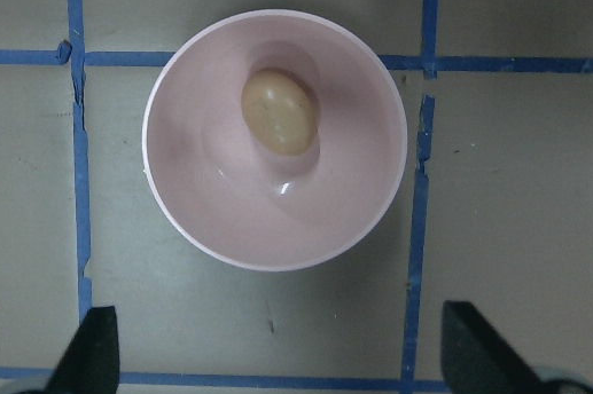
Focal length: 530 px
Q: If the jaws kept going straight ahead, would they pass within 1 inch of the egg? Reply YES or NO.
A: NO
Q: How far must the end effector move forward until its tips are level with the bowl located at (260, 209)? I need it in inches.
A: approx. 7.6 inches
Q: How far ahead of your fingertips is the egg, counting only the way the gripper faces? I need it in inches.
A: approx. 6.6 inches
